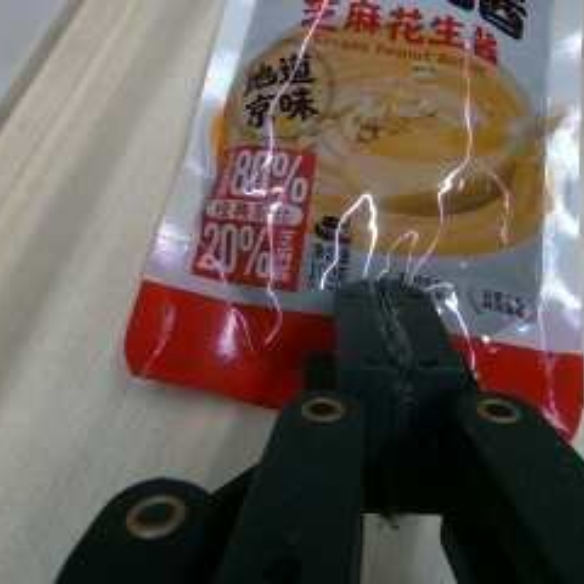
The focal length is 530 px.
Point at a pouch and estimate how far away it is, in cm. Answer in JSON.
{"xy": [388, 183], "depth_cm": 11.1}
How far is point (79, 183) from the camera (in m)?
0.12
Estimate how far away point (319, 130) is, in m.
0.11
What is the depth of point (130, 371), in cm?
10.5
